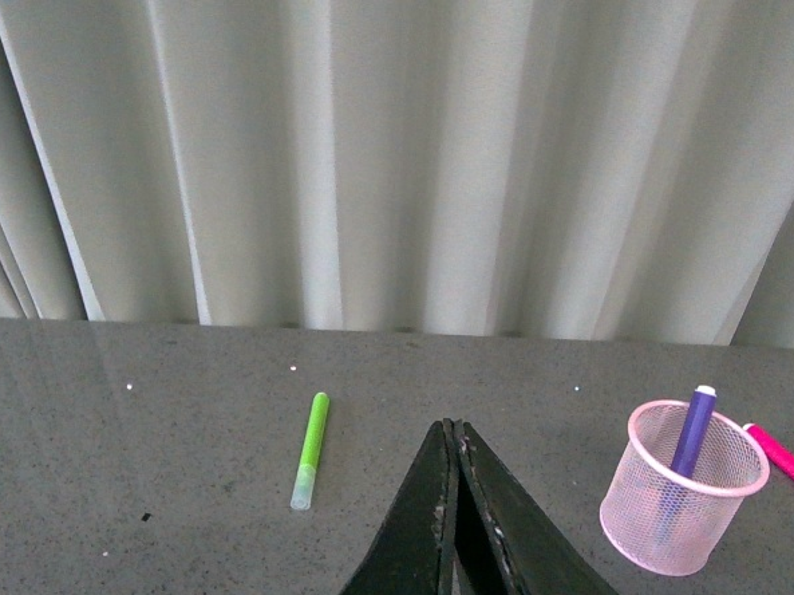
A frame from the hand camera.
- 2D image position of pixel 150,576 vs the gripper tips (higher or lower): lower
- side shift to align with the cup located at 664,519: right by 17.5 cm
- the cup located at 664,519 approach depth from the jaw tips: 17.0 cm
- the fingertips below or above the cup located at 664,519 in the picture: above
